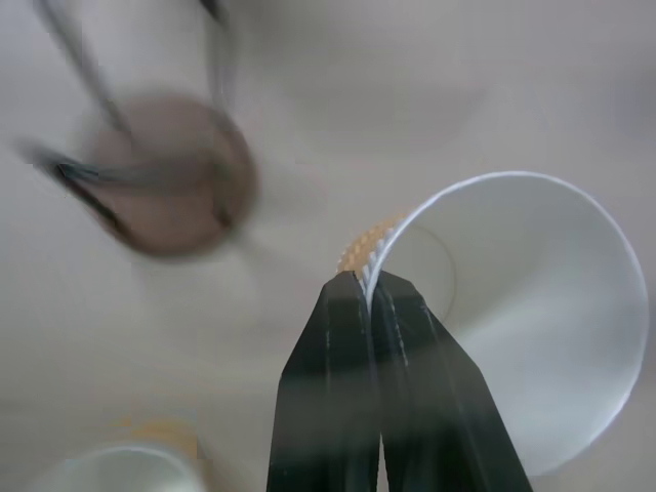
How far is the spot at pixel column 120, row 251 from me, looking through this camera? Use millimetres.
238 mm
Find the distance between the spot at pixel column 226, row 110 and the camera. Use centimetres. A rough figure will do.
27 cm
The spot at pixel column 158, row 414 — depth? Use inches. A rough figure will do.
9 in
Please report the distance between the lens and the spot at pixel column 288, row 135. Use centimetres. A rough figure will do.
28 cm
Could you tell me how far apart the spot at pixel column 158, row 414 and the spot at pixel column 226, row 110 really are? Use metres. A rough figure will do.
0.19 m
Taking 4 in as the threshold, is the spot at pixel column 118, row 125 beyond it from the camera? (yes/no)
yes
